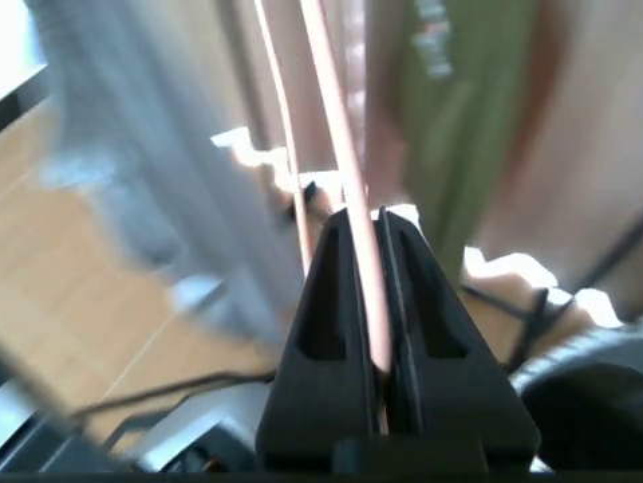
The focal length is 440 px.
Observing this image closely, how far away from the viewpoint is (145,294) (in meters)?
1.172

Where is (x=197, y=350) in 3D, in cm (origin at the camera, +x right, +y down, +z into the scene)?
(-30.9, 27.2, 109.1)

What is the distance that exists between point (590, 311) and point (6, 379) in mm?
1149

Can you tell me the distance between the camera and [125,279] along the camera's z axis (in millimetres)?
1199

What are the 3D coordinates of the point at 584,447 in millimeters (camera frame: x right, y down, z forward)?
(563, 441, 908)

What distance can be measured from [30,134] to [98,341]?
0.810 meters

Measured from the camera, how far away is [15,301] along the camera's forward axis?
1212 mm

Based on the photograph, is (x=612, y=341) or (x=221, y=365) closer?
(x=612, y=341)

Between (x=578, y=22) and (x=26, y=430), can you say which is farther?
(x=578, y=22)

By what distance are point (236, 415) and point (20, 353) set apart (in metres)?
0.726

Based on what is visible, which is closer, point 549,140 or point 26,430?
point 26,430

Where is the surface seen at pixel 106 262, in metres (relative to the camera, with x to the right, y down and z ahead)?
(-0.601, 0.058, 1.227)

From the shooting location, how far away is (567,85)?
2.259ft

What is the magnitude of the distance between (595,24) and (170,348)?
108.1 cm

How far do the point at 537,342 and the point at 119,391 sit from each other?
1022mm

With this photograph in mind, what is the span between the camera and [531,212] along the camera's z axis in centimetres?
99.9

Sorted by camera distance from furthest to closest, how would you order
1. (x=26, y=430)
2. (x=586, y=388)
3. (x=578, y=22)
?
(x=586, y=388) > (x=578, y=22) > (x=26, y=430)

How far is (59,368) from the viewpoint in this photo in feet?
3.666

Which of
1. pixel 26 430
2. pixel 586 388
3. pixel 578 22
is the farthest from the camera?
pixel 586 388

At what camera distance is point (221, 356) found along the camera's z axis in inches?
42.45

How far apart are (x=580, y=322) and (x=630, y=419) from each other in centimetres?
22.8

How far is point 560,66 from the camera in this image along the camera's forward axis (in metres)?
0.666

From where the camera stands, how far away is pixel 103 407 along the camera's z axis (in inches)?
41.80
